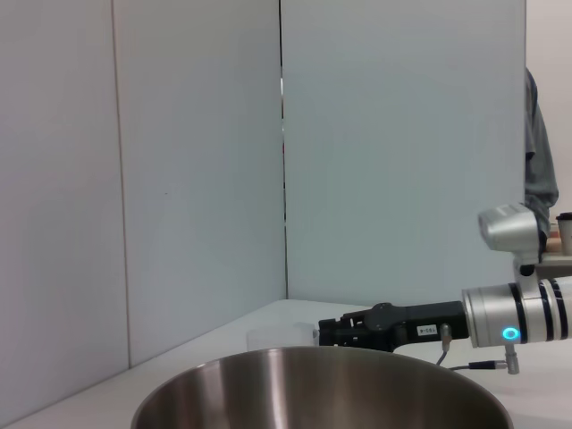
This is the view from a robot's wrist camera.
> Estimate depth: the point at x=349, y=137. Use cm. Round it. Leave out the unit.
96
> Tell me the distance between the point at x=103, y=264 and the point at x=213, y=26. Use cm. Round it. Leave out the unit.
41
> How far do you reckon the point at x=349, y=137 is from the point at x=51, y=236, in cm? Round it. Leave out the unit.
56
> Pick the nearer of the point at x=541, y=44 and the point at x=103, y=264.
point at x=103, y=264
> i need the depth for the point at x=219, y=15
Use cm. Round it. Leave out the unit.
83
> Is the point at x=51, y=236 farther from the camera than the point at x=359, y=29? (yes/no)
no
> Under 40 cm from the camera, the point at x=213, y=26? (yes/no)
no
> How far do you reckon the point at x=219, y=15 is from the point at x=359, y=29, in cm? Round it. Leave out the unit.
25
